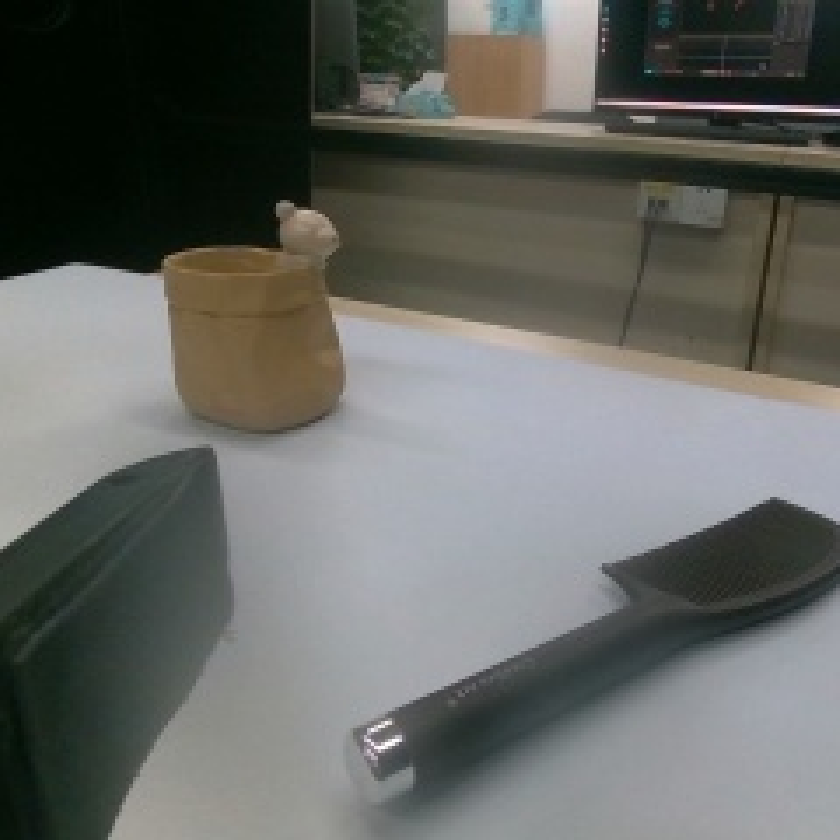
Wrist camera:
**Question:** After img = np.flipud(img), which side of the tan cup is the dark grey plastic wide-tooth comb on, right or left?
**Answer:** Right

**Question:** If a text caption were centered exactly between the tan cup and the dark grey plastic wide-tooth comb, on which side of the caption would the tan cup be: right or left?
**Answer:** Left

